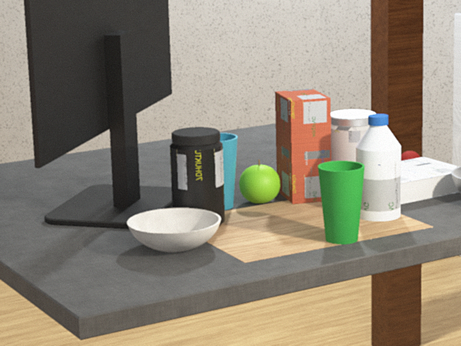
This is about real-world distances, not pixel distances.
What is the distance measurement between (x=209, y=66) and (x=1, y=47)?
31.01 inches

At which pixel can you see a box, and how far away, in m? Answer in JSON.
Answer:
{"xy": [302, 143], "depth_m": 1.984}

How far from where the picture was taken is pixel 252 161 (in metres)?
2.305

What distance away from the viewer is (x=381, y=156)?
6.142ft

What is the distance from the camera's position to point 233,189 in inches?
78.23

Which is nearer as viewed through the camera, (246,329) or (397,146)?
(397,146)

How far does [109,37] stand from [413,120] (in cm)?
183.0

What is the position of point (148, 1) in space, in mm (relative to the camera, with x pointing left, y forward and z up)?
(137, 2104, 285)

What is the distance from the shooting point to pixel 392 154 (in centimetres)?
187.6

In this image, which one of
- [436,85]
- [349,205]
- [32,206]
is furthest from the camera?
[436,85]

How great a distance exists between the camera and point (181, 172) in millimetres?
1854

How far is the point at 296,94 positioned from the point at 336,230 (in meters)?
0.317

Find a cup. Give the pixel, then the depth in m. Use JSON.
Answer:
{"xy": [341, 200], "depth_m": 1.766}

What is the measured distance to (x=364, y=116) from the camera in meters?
2.131

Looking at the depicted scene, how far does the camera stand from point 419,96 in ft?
11.815

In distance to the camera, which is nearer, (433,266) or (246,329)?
(246,329)

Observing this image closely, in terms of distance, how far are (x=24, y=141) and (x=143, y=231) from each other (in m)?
3.138

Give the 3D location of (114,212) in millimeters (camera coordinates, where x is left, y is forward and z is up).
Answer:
(178, 1952, -61)

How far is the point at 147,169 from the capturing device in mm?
2263
